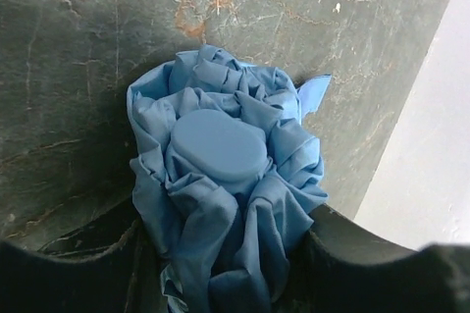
Query: Tell me the distance between the camera and the cloth located at column 225, row 241.
Result: Approx. 3.0 inches.
